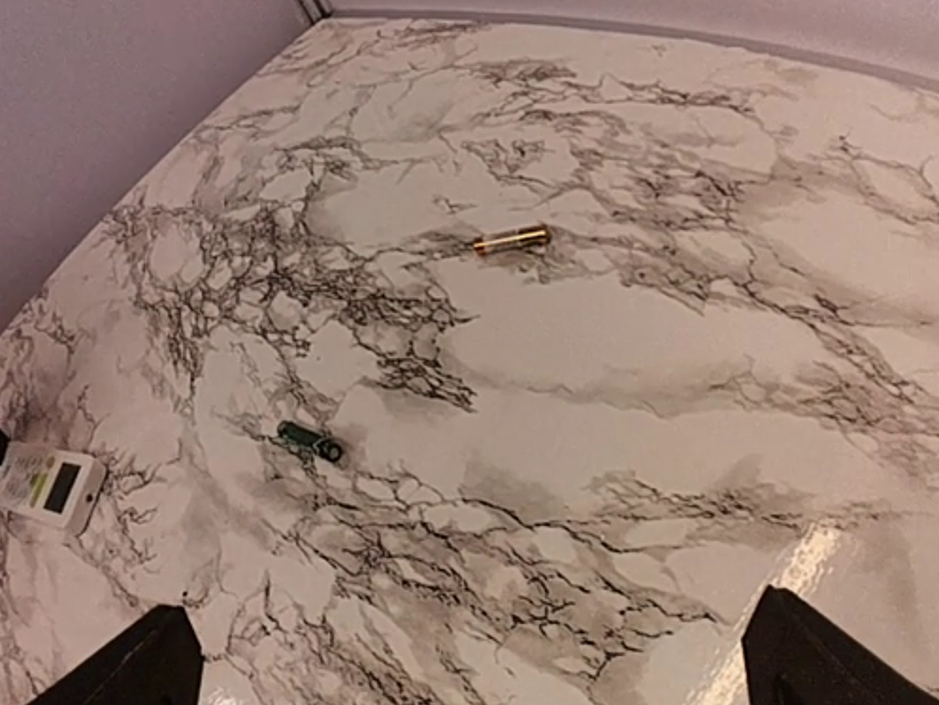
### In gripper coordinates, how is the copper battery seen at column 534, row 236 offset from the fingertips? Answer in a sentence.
Shift 3.9 cm right, 3.3 cm down and 28.3 cm forward.

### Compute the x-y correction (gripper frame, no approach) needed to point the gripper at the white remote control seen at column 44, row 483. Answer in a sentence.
Shift 30.0 cm left and 19.1 cm down.

